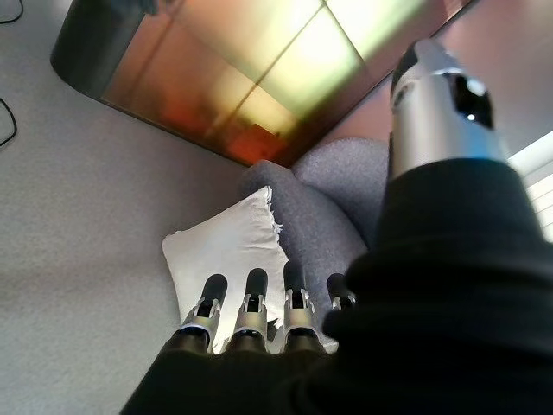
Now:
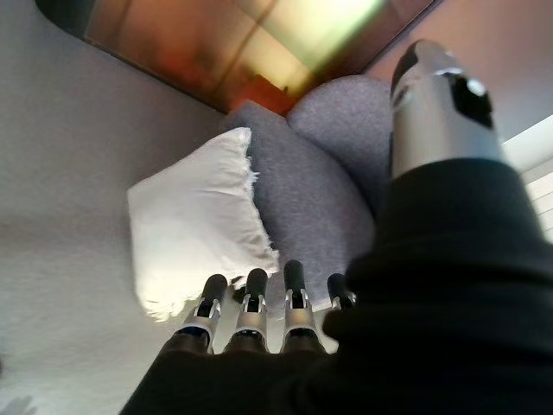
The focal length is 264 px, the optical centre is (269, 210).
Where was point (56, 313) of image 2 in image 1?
[119, 370]
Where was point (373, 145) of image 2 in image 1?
[362, 188]
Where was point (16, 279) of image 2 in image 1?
[82, 342]
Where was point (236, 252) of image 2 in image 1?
[278, 299]
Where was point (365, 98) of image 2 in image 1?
[357, 152]
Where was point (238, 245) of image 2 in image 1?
[279, 293]
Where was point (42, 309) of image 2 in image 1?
[107, 368]
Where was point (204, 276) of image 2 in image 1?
hidden
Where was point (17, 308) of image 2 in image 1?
[87, 370]
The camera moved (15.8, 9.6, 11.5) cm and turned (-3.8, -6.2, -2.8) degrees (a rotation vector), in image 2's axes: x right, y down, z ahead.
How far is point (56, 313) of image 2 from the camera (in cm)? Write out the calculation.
Same point in image 1: (119, 370)
Lens distortion: small
Corrected for the turn = (119, 370) rotated by (3.8, 6.2, 2.8) degrees = (153, 333)
Parallax in x = 153 - 56 = 97 px
Pixels from centre = 153 - 269 = -116 px
Depth = (focal length * move right - pixels from centre * move ahead) / parallax = (264 * 15.8 - (-116) * 11.5) / 97 = (4171.2 - (-1334)) / 97 = 5505.2 / 97 = 56.8 cm
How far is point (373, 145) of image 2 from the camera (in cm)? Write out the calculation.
Same point in image 1: (362, 188)
Lens distortion: small
Corrected for the turn = (362, 188) rotated by (3.8, 6.2, 2.8) degrees = (398, 174)
Parallax in y = 174 - 145 = 29 px
Pixels from centre = 174 - 210 = -36 px
Depth = (focal length * move down - pixels from centre * move ahead) / parallax = (264 * 9.6 - (-36) * 11.5) / 29 = (2534.4 - (-414)) / 29 = 2948.4 / 29 = 101.7 cm
